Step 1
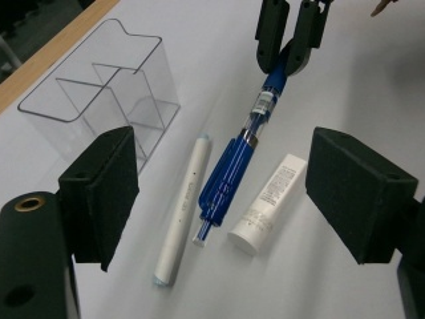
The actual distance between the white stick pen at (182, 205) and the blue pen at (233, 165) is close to 0.12 meters.
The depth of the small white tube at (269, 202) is 0.23 meters.
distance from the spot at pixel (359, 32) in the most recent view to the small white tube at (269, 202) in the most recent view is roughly 0.28 meters
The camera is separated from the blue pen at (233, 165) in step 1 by 0.14 meters.
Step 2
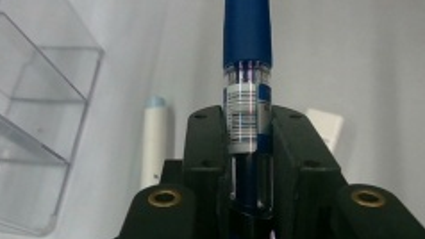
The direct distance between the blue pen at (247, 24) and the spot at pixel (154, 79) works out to 0.15 meters.
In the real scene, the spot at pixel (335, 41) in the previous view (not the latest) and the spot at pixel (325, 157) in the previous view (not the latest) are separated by 0.33 meters, point to point.
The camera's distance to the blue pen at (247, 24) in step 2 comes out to 0.11 meters.
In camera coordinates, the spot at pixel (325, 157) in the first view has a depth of 0.10 meters.
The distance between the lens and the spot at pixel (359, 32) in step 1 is 0.37 meters.
